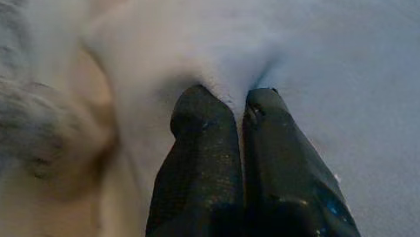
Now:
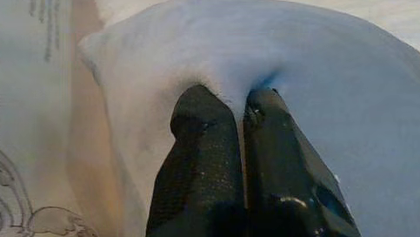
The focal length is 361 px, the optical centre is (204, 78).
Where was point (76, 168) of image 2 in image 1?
[76, 72]
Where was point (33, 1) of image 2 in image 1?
out of view
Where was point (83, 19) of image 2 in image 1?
out of view
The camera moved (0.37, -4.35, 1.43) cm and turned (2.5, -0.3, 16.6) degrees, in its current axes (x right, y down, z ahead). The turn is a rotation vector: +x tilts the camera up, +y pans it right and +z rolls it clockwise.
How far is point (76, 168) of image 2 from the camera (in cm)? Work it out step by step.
In image 1: (76, 72)
Lens distortion: small
Without the rotation = (76, 72) rotated by (-2.5, 0.3, -16.6) degrees = (84, 124)
Disparity in y = 124 - 168 = -44 px
Pixels from centre = 124 - 78 = 46 px
Depth = (focal length * move down - pixels from centre * move ahead) / disparity = (361 * (-4.35) - 46 * 1.43) / (-44) = (-1570.35 - 65.78) / (-44) = -1636.13 / (-44) = 37.2 cm
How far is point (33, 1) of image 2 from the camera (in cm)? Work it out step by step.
In image 1: out of view, so can't triangulate
Estimated depth: about 56.0 cm
